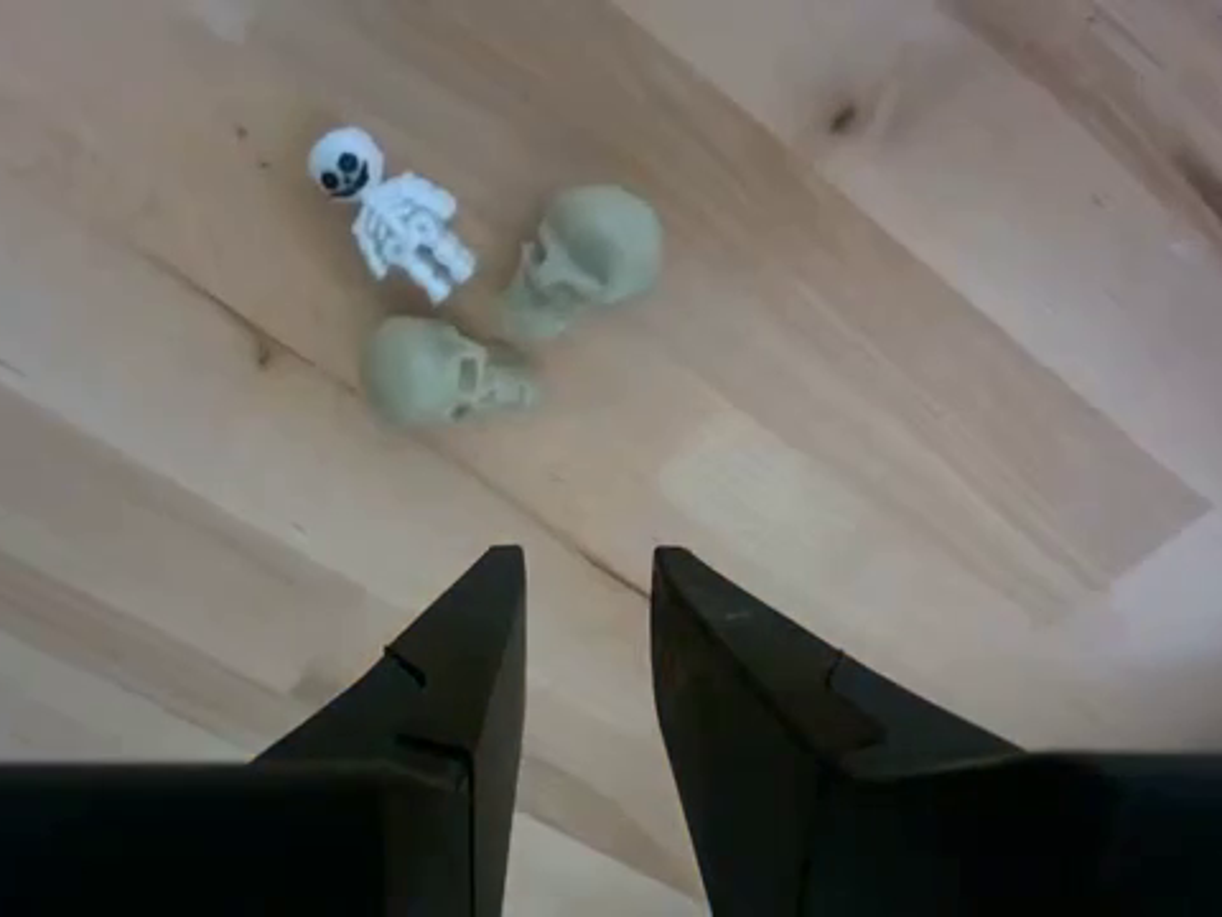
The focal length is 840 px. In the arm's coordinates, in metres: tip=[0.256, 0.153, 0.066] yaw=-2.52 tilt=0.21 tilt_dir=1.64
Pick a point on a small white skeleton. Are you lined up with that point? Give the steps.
Small white skeleton: pixel (383, 210)
Where the gripper would land: (616, 368)
Error right in the image: about -0.042 m
Error up in the image: about 0.034 m
Image right, in the arm's axes = (cos(yaw), sin(yaw)) = (cos(-2.52), sin(-2.52)) = (-0.813, -0.582)
Image up, in the arm's axes = (-sin(yaw), cos(yaw)) = (0.582, -0.813)
Move = error right * image right + error up * image up = -0.042 * (-0.813, -0.582) + 0.034 * (0.582, -0.813) = (0.054, -0.003) m
Goal = tip + move = (0.256, 0.153) + (0.054, -0.003) = (0.310, 0.150) m
Length of the move = sqrt(0.054^2 + (-0.003)^2) = 0.054 m
Lined up (within 0.02 m)? 0.054 >= 0.02, so no
